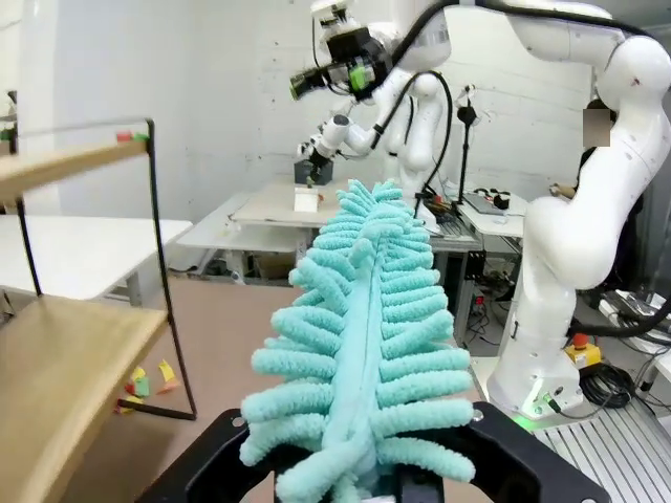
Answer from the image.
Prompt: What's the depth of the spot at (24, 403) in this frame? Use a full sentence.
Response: The spot at (24, 403) appears at a camera distance of 219 mm.

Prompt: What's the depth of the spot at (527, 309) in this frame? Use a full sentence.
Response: The spot at (527, 309) appears at a camera distance of 610 mm.

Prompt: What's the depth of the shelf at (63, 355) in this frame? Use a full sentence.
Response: The shelf at (63, 355) appears at a camera distance of 285 mm.

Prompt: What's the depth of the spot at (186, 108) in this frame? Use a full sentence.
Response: The spot at (186, 108) appears at a camera distance of 2915 mm.

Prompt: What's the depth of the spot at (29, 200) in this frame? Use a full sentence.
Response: The spot at (29, 200) appears at a camera distance of 1422 mm.

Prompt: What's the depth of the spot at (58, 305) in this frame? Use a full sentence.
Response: The spot at (58, 305) appears at a camera distance of 365 mm.

